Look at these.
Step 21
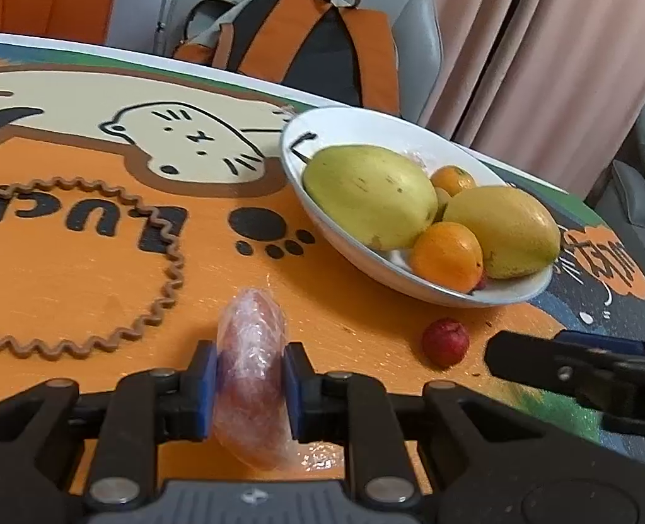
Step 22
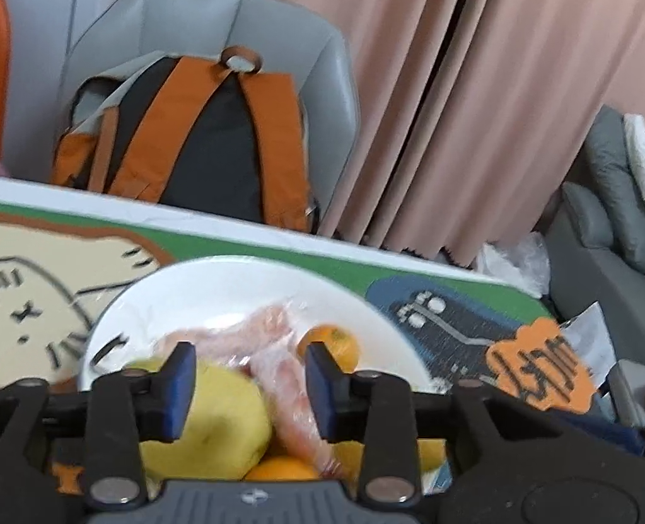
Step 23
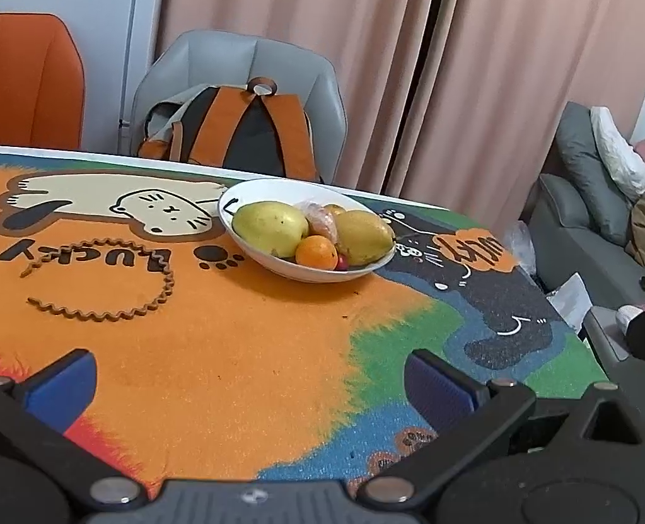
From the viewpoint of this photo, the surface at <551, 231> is 2046 millimetres away.
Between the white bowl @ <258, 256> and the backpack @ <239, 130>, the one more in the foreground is the white bowl.
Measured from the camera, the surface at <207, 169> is 675 millimetres away.
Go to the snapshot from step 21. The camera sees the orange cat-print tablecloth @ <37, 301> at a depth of 185 millimetres.
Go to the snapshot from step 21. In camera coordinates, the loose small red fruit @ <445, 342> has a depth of 241 millimetres.
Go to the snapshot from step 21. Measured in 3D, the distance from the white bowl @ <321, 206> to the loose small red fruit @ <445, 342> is 101 millimetres.
